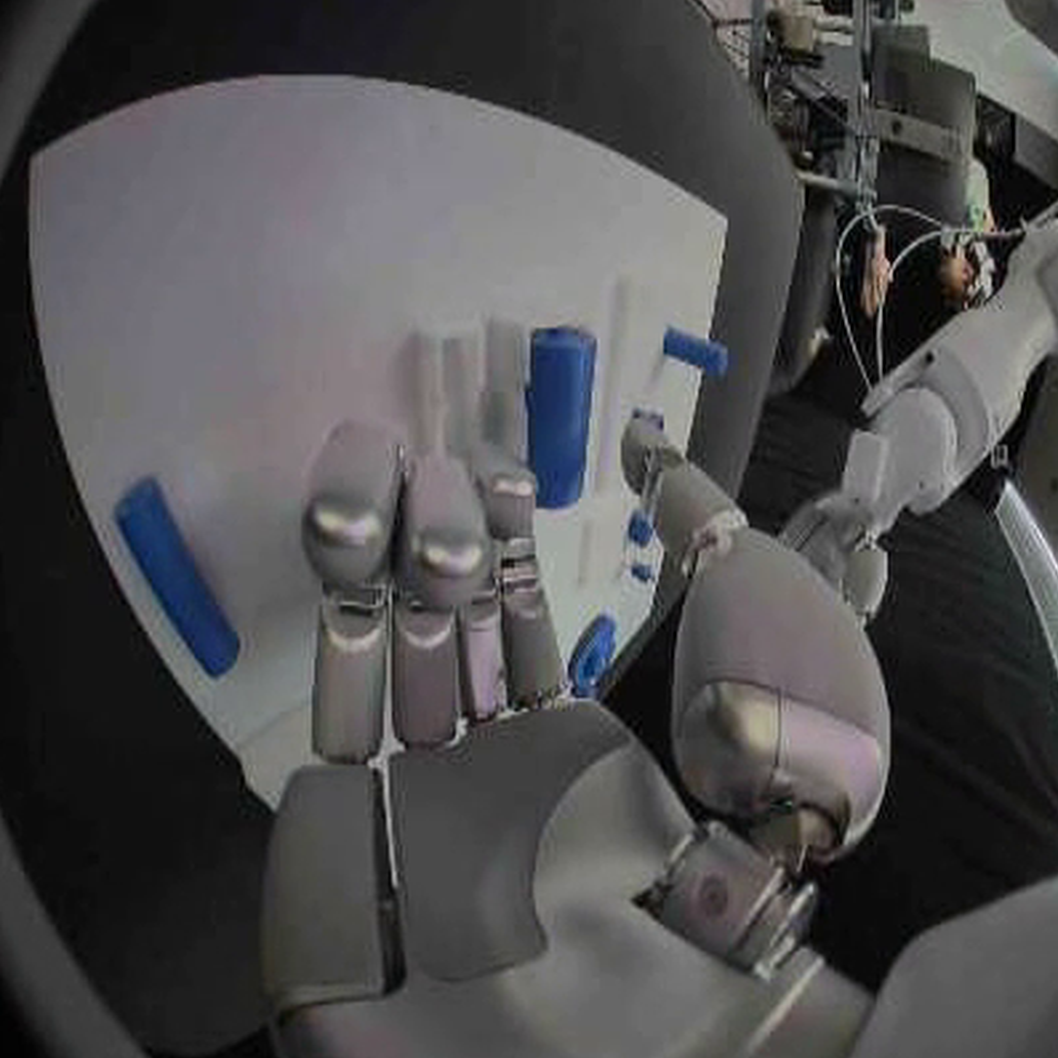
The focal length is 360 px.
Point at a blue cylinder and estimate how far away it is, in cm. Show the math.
Position in the image: (560, 411)
Edge pixels: (529, 416), (590, 420)
Size in pixels = sqrt((590 - 529)**2 + (420 - 416)**2) = 61 px
Physical size ~ 2.5 cm
Depth = focal length * physical size / size in pixels = 360 * 2.5 / 61 = 14.8 cm
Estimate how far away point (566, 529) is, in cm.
22.4
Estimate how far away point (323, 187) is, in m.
0.072
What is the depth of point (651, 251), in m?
0.192
